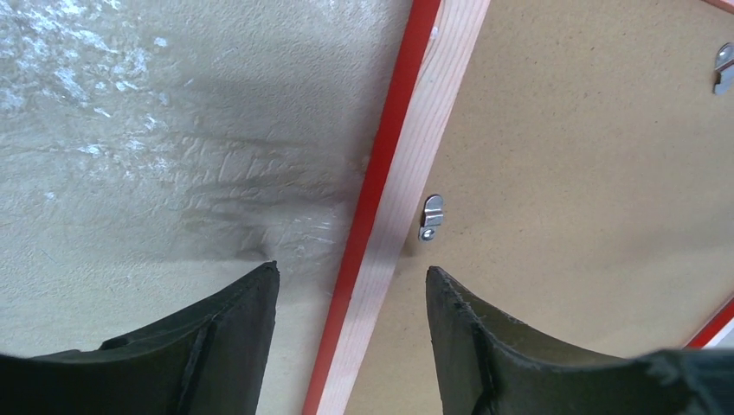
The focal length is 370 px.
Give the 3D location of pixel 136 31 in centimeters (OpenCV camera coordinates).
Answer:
(-6.5, -4.9, 10.1)

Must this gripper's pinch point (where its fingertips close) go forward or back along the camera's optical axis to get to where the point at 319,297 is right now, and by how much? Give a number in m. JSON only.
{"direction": "forward", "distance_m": 0.027}

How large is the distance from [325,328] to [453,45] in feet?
0.461

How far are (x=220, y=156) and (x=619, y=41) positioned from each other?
0.486 ft

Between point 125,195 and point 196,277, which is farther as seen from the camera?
point 196,277

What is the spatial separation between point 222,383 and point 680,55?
7.82 inches

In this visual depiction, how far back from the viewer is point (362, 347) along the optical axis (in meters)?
0.174

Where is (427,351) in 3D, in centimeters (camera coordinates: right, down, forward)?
(3.1, 7.9, 20.8)

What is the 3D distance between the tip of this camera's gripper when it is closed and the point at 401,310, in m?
0.045

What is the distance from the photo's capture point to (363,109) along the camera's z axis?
131 millimetres

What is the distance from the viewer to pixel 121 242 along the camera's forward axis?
0.133 metres

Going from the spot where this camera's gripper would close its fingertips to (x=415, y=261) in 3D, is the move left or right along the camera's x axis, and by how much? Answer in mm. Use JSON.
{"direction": "right", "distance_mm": 27}

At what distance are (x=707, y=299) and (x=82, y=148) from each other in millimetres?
406

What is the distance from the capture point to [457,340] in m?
0.097

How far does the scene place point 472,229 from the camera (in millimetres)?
164

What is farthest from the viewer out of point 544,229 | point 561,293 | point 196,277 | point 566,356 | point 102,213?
point 561,293

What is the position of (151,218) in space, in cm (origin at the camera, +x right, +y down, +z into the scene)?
(-7.9, 0.3, 13.1)

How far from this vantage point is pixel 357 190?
14.9cm

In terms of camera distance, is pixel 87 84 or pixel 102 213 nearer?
pixel 87 84

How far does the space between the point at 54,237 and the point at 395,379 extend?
174 mm

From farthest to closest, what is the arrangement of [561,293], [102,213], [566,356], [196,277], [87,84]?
[561,293] > [196,277] > [102,213] > [87,84] > [566,356]

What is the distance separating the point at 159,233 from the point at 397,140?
0.093m

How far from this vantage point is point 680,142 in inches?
6.89

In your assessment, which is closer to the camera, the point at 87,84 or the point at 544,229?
the point at 87,84

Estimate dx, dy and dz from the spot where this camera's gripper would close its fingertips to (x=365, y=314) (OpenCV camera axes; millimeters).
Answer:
(5, 21, 14)

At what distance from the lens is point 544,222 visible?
17.6 centimetres

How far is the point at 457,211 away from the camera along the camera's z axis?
155 mm
